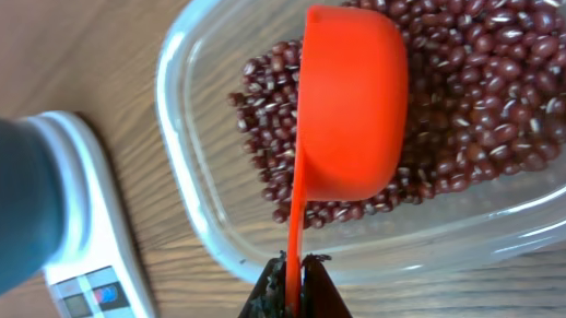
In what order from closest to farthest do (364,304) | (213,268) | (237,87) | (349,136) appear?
(349,136) → (364,304) → (237,87) → (213,268)

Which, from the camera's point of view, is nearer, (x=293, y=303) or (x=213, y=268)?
(x=293, y=303)

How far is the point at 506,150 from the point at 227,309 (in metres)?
0.221

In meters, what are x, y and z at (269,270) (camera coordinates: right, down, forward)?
(-0.003, 0.025, 0.082)

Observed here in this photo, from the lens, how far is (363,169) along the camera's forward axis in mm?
97

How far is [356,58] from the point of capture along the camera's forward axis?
93 mm

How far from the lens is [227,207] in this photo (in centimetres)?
25.1

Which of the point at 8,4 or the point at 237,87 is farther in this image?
the point at 8,4

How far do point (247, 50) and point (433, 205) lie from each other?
0.142 m

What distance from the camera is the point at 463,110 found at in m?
0.126

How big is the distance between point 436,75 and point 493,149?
35 millimetres

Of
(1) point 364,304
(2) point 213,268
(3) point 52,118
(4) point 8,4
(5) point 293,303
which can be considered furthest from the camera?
(4) point 8,4

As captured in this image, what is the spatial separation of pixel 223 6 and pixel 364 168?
87 mm

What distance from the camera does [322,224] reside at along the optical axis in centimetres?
16.0

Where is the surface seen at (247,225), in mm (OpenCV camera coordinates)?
(-23, 45, 242)

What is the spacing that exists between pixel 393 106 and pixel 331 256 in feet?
0.433

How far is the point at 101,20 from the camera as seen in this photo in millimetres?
319

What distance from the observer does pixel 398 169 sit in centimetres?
14.2

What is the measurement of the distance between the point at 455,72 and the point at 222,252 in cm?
11.5

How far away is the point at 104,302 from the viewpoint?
1.111ft

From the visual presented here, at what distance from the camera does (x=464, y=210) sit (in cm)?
15.8

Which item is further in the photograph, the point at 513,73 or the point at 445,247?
the point at 445,247

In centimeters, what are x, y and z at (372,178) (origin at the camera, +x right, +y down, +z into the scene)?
(2.5, 0.6, 10.0)
